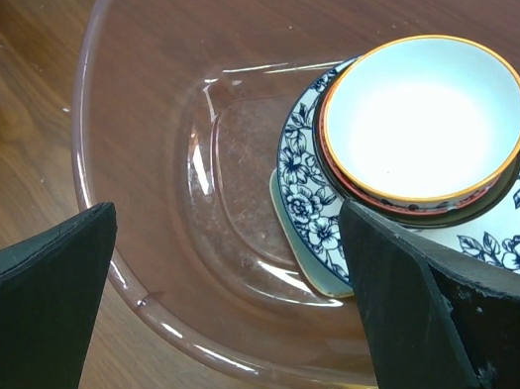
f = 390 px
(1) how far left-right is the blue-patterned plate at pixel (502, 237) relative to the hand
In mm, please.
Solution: Right: 198 mm
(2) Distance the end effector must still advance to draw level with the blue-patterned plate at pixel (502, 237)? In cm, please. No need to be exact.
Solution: 6 cm
